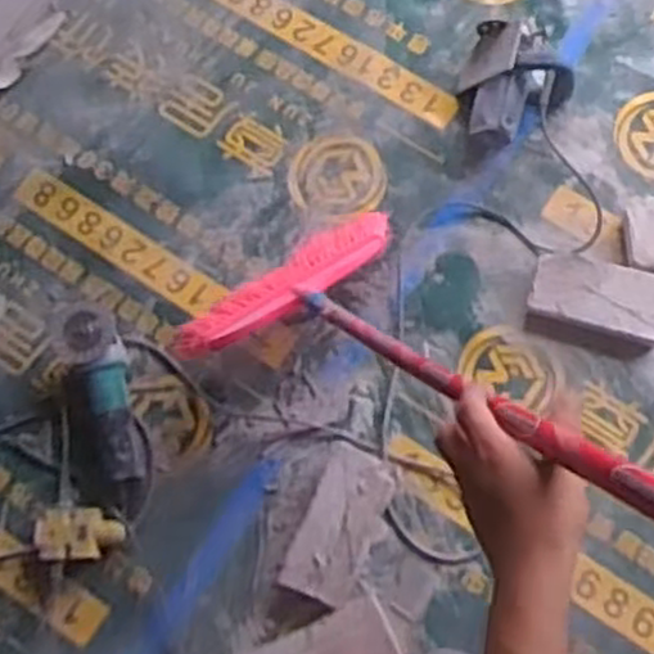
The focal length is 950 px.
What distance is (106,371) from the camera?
59.69 inches

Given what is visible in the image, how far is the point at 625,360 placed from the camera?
4.759ft

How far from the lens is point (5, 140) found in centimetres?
169.7

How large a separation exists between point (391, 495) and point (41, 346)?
604 mm

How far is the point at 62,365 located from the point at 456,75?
0.80 meters

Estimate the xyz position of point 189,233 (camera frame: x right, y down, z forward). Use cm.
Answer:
(-22.4, -15.9, 161.6)

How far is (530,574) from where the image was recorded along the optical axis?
0.56 metres

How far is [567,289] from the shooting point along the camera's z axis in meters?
1.44

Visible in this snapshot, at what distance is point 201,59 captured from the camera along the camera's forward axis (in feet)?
5.58

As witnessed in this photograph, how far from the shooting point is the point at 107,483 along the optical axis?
146.6 centimetres

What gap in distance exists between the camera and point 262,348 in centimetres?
151.3

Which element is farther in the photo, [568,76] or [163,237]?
[163,237]

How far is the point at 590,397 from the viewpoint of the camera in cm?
144.5

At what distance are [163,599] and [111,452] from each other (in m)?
0.23

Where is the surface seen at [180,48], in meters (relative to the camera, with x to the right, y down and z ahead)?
(-0.256, -0.496, 1.699)

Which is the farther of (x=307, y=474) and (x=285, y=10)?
(x=285, y=10)

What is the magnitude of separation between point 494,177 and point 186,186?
518mm

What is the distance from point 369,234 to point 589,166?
0.40 m

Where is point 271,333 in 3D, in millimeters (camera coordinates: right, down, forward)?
(-83, 7, 1520)

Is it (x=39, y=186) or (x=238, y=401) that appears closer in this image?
(x=238, y=401)

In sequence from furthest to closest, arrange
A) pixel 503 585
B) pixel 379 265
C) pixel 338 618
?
pixel 379 265
pixel 338 618
pixel 503 585

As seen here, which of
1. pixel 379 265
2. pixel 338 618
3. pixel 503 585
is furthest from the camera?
pixel 379 265
